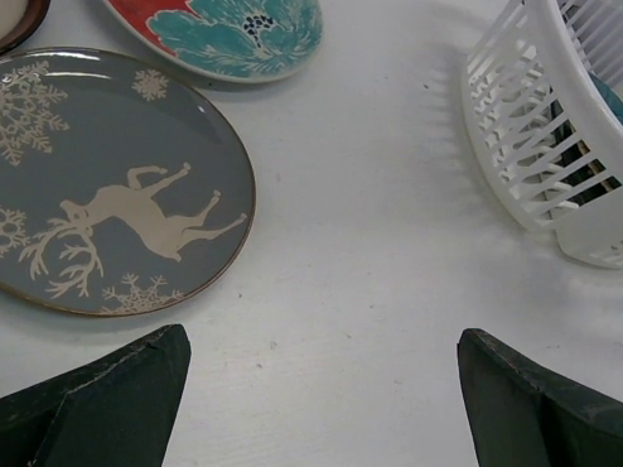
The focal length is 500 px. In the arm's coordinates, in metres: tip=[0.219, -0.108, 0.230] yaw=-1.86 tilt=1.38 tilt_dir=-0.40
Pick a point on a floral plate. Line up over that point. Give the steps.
Floral plate: at (235, 28)
Where the gripper would land: (179, 439)
Error right in the picture ≈ -0.007 m, after correcting for the viewing angle (in raw pixels, the point is right of the landing spot)
Error up in the picture ≈ 0.369 m
Picture right, in the arm's axes = (cos(yaw), sin(yaw)) = (cos(-1.86), sin(-1.86)) = (-0.285, -0.958)
Picture up, in the arm's axes = (-sin(yaw), cos(yaw)) = (0.958, -0.285)
Move = error right × picture right + error up × picture up = -0.007 × (-0.285, -0.958) + 0.369 × (0.958, -0.285) = (0.355, -0.098) m
Goal = tip + move = (0.219, -0.108) + (0.355, -0.098) = (0.574, -0.206) m
Distance to move = √(0.355² + (-0.098)²) = 0.368 m
Lined up before moving (within 0.02 m)? 0.368 ≥ 0.02, so no
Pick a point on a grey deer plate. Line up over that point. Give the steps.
Grey deer plate: at (100, 186)
Where the gripper would land: (179, 439)
Error right in the picture ≈ -0.082 m
Error up in the picture ≈ 0.168 m
Picture right, in the arm's axes = (cos(yaw), sin(yaw)) = (cos(-1.86), sin(-1.86)) = (-0.285, -0.958)
Picture up, in the arm's axes = (-sin(yaw), cos(yaw)) = (0.958, -0.285)
Move = error right × picture right + error up × picture up = -0.082 × (-0.285, -0.958) + 0.168 × (0.958, -0.285) = (0.184, 0.031) m
Goal = tip + move = (0.219, -0.108) + (0.184, 0.031) = (0.403, -0.077) m
Distance to move = √(0.184² + 0.031²) = 0.187 m
Lined up before moving (within 0.02 m)? 0.187 ≥ 0.02, so no
